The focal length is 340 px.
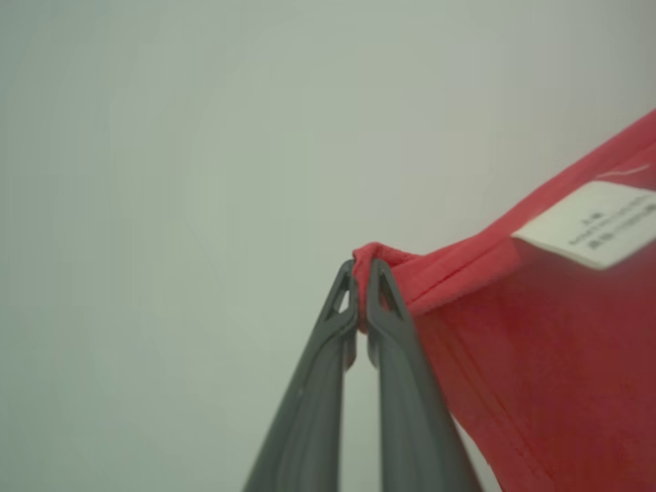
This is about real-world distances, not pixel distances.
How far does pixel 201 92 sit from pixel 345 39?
7.08 inches

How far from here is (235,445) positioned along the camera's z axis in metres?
0.360

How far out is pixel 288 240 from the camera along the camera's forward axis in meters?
0.393

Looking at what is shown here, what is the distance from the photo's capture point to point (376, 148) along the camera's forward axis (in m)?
0.384

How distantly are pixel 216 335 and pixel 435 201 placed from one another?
30.1 centimetres

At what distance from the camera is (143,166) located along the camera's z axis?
403 millimetres

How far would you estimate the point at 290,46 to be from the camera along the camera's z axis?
0.397 metres

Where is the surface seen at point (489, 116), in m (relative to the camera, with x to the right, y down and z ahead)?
(0.193, -0.155, 0.383)

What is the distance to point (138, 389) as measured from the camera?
36.2 cm

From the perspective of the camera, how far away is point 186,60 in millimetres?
406

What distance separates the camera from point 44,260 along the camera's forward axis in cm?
39.9

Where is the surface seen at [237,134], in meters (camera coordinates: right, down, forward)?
(-0.104, -0.130, 0.399)

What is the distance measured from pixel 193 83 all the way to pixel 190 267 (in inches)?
8.53

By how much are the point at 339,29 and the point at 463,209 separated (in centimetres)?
25.9
